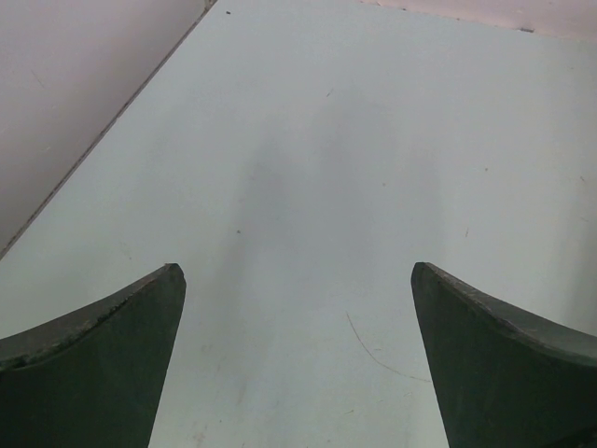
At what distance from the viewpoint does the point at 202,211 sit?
0.294m

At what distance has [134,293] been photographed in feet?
0.365

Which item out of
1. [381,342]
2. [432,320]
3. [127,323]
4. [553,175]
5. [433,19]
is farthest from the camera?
[433,19]

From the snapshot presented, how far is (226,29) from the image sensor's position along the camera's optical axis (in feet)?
1.416

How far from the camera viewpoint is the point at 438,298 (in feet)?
0.398

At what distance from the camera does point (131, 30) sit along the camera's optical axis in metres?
0.378

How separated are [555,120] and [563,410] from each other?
1.207 ft

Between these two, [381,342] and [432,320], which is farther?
[381,342]

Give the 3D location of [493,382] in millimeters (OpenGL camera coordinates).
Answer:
(43, -35, -87)

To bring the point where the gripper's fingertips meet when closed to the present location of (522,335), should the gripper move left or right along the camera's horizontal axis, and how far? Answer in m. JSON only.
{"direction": "right", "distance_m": 0.047}

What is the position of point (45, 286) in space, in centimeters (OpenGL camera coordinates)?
(-16.4, -4.0, -25.8)

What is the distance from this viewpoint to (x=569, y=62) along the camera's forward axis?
1.331 feet

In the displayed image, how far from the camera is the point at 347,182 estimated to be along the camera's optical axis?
31.1cm

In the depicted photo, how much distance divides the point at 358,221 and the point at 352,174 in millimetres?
46

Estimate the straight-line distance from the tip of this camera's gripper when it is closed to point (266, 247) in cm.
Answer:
13.0

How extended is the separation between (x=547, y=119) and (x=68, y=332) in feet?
1.316

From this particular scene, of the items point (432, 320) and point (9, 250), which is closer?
point (432, 320)

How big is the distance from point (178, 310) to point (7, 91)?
0.241 metres

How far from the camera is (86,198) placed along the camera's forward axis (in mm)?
299

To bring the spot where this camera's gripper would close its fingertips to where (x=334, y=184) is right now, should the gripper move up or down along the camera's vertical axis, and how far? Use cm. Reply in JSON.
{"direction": "up", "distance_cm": 4.9}

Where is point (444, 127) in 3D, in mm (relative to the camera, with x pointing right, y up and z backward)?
(127, 84, -349)

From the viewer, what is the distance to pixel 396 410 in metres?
0.219

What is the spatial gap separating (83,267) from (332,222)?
17.2cm

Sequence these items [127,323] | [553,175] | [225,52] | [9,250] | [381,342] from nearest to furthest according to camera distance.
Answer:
[127,323] → [381,342] → [9,250] → [553,175] → [225,52]

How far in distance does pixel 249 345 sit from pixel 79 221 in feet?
0.510

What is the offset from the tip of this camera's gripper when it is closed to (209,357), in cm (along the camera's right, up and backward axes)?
(-5.0, -6.0, -8.5)

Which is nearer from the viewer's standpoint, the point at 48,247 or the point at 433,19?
the point at 48,247
